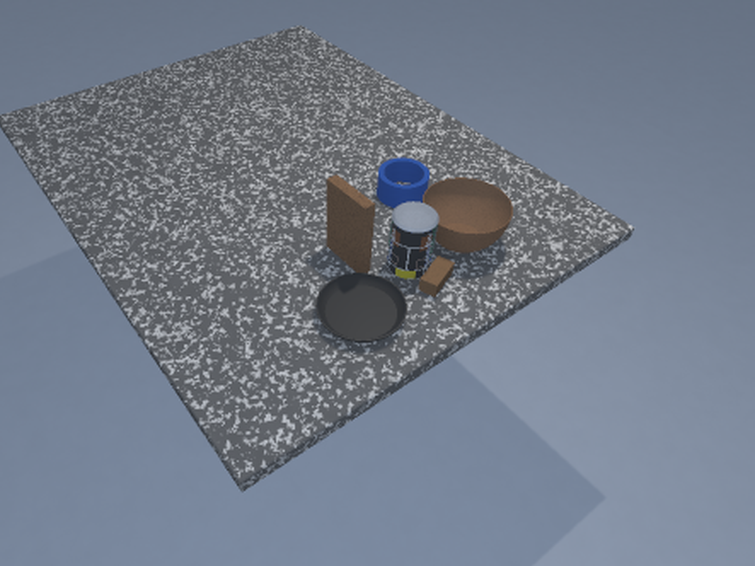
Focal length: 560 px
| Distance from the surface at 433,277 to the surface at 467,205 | 0.20 meters |
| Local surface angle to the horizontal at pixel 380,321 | 0 degrees |
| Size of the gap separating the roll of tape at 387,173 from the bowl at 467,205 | 0.04 meters |
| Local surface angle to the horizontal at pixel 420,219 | 1 degree |
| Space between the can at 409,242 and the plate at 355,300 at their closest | 0.03 meters |
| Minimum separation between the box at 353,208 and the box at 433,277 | 0.09 meters |
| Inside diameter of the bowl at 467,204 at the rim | 0.15 meters |
